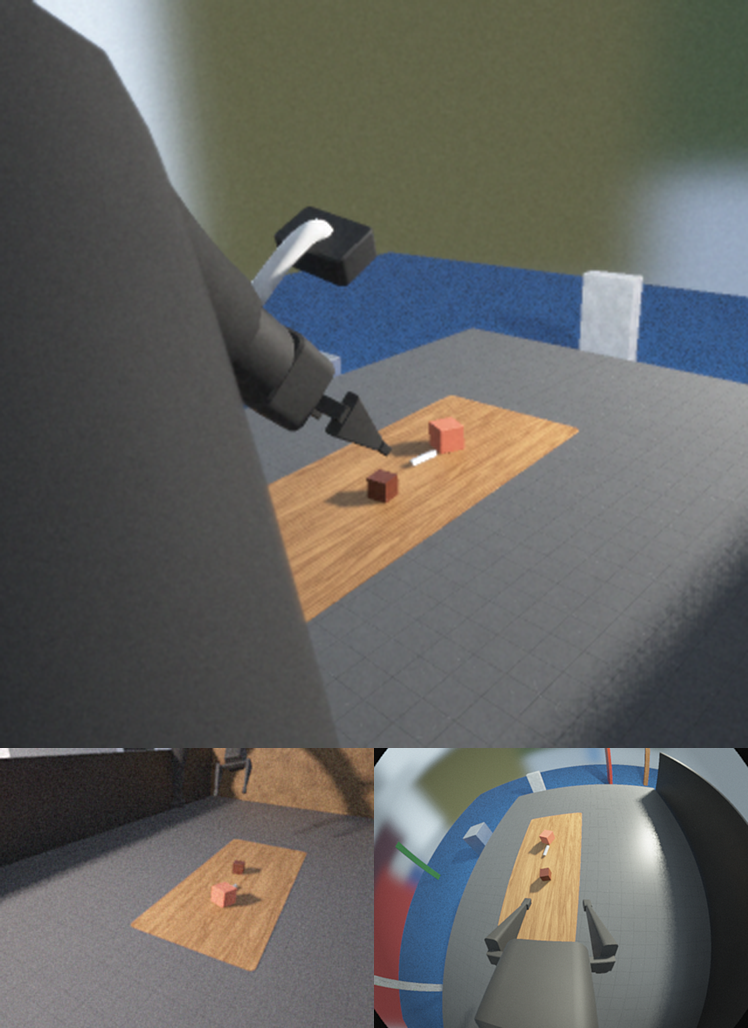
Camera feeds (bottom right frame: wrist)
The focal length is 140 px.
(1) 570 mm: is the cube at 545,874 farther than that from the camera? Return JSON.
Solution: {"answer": false}
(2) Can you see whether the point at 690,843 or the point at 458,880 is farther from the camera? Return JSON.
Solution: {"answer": "point at 458,880"}
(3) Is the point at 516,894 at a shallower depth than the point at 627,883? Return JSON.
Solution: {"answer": false}
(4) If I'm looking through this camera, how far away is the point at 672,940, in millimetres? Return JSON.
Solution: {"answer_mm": 227}
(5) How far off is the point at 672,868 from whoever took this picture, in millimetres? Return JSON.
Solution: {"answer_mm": 299}
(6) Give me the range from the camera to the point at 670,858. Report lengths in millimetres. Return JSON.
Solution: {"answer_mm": 314}
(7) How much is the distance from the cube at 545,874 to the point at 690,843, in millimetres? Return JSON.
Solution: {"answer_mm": 514}
